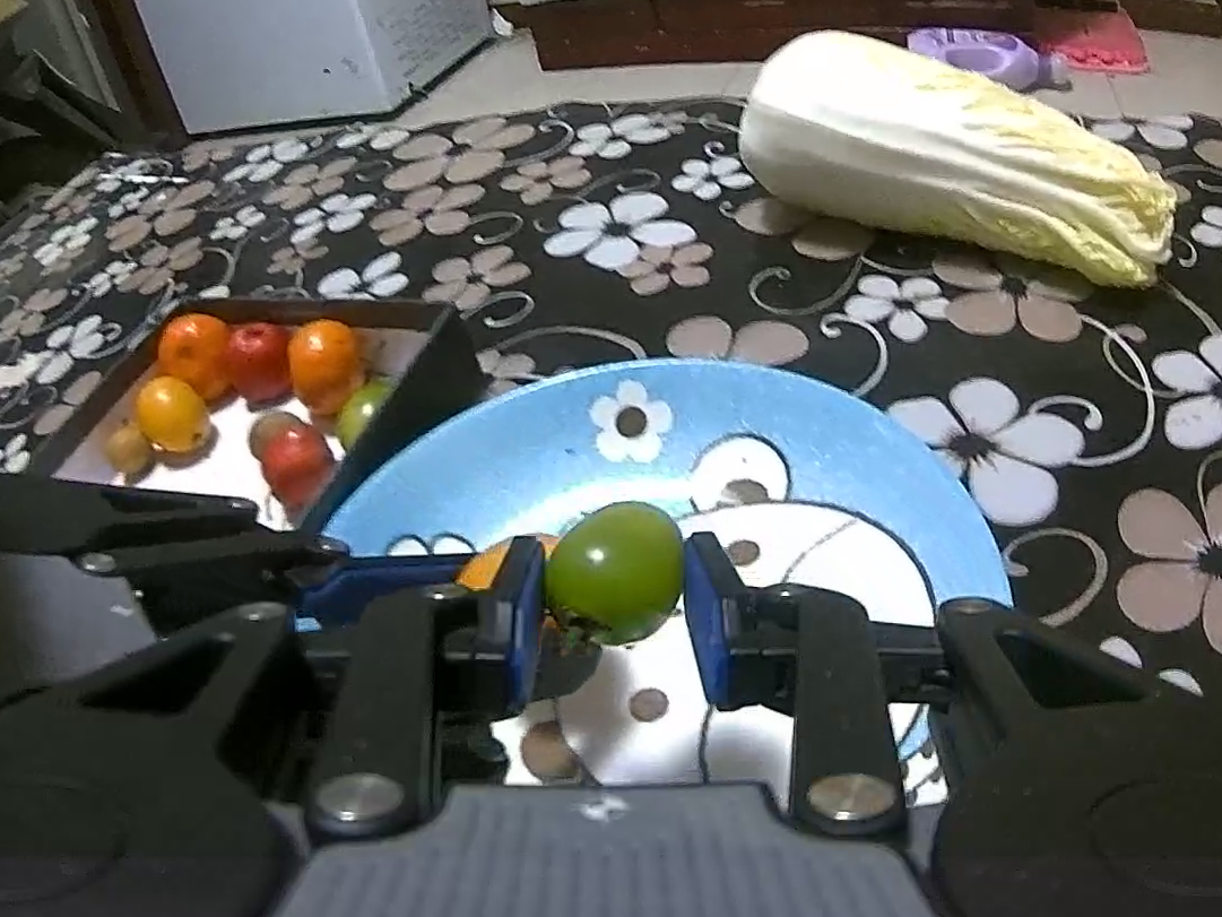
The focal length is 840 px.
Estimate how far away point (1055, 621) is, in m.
0.213
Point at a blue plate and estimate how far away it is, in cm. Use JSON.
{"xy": [805, 478], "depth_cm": 26.0}
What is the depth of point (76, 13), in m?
2.002
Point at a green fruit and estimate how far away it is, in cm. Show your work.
Pixel: (616, 565)
Endpoints: (613, 504), (613, 645)
Size in pixels = 645 - 504 = 141 px
Physical size ≈ 2.5 cm
Distance from the camera = focal length × physical size / size in pixels = 840 × 2.5 / 141 = 14.9 cm
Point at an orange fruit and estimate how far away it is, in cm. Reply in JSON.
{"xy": [189, 352], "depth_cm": 36.1}
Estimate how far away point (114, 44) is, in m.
2.050
